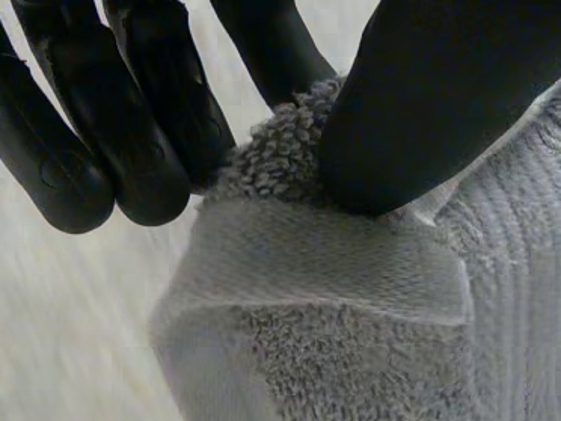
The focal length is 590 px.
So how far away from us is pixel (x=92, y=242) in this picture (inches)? Roughly 24.3 in from the viewpoint.
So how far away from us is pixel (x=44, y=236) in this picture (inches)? Roughly 23.3 in from the viewpoint.
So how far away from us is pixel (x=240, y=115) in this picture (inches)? Roughly 27.6 in from the viewpoint.
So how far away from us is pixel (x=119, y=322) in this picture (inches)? Roughly 24.9 in from the viewpoint.
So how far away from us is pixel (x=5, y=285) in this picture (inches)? Roughly 22.5 in from the viewpoint.
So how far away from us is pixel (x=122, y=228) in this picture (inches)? Roughly 24.9 in from the viewpoint.
